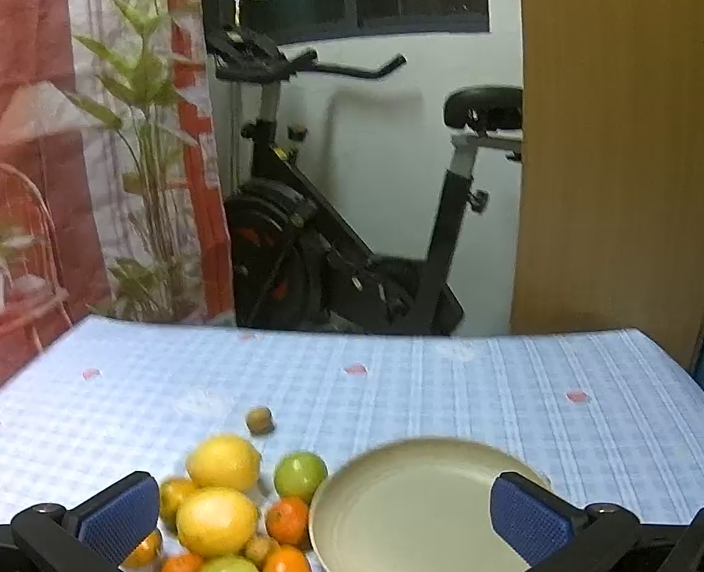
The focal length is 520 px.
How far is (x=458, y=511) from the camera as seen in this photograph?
390mm

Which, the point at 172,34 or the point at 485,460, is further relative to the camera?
the point at 172,34

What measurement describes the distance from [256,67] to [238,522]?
3.470ft

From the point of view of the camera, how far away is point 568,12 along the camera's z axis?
23.66 inches

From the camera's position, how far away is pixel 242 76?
1.122 meters

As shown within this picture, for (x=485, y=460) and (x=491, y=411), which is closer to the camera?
(x=485, y=460)

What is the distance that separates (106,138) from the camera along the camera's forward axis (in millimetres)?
1074

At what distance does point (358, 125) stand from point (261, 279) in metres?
0.552

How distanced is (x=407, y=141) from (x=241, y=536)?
4.265ft

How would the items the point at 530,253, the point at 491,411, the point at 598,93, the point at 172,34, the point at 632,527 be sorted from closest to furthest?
the point at 632,527 < the point at 491,411 < the point at 598,93 < the point at 530,253 < the point at 172,34

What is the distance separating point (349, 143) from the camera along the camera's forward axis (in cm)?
157.7

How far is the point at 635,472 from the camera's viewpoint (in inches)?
16.45

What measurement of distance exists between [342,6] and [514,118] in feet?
3.005

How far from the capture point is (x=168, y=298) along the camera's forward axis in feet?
4.268

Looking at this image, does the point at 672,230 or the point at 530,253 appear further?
the point at 530,253

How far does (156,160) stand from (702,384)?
1.236 m

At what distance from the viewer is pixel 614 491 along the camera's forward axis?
1.310ft

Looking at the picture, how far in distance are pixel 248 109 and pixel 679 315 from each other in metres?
1.518

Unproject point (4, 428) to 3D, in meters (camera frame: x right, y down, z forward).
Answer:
(-0.416, 0.160, 0.504)

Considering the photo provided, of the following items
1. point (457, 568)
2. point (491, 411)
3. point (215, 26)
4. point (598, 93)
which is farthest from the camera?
point (215, 26)

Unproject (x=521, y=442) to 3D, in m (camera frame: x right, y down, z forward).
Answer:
(0.169, 0.150, 0.477)

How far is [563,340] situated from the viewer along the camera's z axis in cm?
67.2

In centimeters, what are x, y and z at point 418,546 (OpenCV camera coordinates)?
(5.4, 19.7, 36.0)
